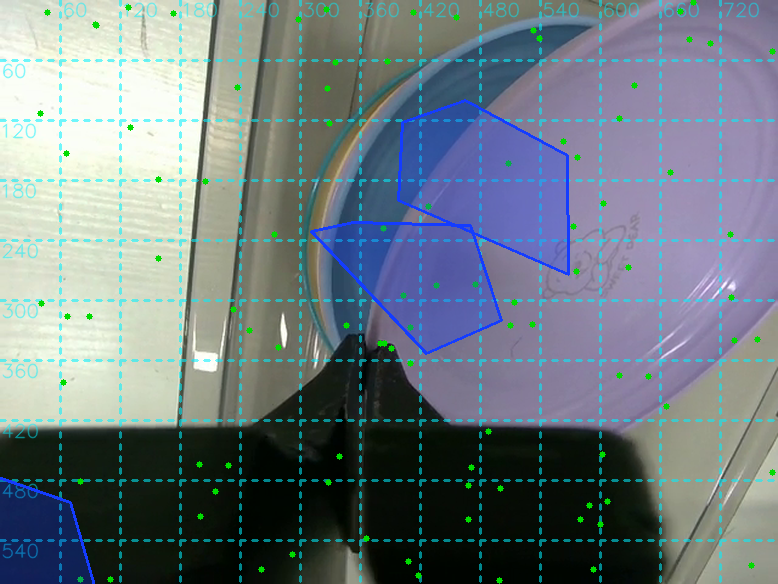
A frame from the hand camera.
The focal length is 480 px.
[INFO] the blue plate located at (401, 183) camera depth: 22 cm
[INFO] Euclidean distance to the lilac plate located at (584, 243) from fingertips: 8 cm
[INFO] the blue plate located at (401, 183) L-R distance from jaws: Right: 1 cm
